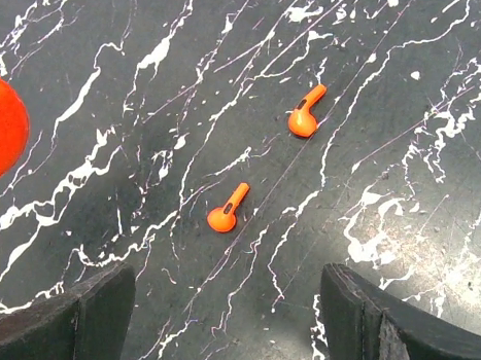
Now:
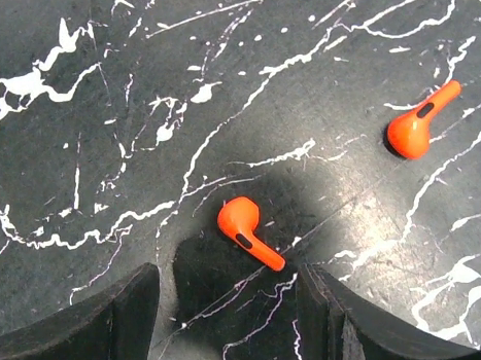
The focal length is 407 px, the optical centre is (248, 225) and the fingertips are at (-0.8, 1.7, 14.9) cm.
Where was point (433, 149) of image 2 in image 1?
[323, 127]
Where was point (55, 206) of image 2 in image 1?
[108, 236]
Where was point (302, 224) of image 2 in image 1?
[256, 199]
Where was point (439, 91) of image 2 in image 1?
[309, 92]
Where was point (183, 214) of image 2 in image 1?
[184, 216]
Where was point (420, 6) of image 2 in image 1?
[290, 53]
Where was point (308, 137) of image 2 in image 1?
[246, 146]
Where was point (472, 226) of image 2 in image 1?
[364, 166]
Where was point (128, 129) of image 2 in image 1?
[142, 176]
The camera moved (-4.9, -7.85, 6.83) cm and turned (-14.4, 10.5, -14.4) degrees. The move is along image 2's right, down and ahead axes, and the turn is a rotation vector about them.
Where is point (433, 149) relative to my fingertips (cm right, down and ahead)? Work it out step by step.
In image 1: (323, 127)
Lens distortion: small
Corrected for the turn = (323, 127) rotated by (14.4, -10.5, 14.4) degrees = (288, 29)
Shift in x = 288 - 433 = -145 px
Pixels from centre = 288 - 248 = 40 px
Depth = (focal length * move right - pixels from centre * move ahead) / shift = (407 * (-4.9) - 40 * 6.83) / (-145) = (-1994.3 - 273.2) / (-145) = -2267.5 / (-145) = 15.6 cm
Right of the camera = (x - centre x) * depth / focal length = (433 - 248) * 15.6 / 407 = 7.1 cm
Down from the camera = (y - centre y) * depth / focal length = (149 - 225) * 15.6 / 407 = -2.9 cm
From the fingertips = (right, down, depth) - fingertips = (7.1, -2.9, 15.6) - (-0.8, 1.7, 14.9) = (7.9, -4.6, 0.7) cm
Is that point where the fingertips would close? no
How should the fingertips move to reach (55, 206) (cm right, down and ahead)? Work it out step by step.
In image 1: (108, 236)
Lens distortion: small
Corrected for the turn = (108, 236) rotated by (14.4, -10.5, 14.4) degrees = (27, 79)
Shift in y = 79 - 206 = -127 px
Pixels from centre = 79 - 225 = -146 px
Depth = (focal length * move down - pixels from centre * move ahead) / shift = (407 * (-7.85) - (-146) * 6.83) / (-127) = (-3194.95 - (-997.18)) / (-127) = -2197.77 / (-127) = 17.3 cm
Right of the camera = (x - centre x) * depth / focal length = (55 - 248) * 17.3 / 407 = -8.2 cm
Down from the camera = (y - centre y) * depth / focal length = (206 - 225) * 17.3 / 407 = -0.8 cm
From the fingertips = (right, down, depth) - fingertips = (-8.2, -0.8, 17.3) - (-0.8, 1.7, 14.9) = (-7.4, -2.5, 2.4) cm
Is that point where the fingertips would close? no
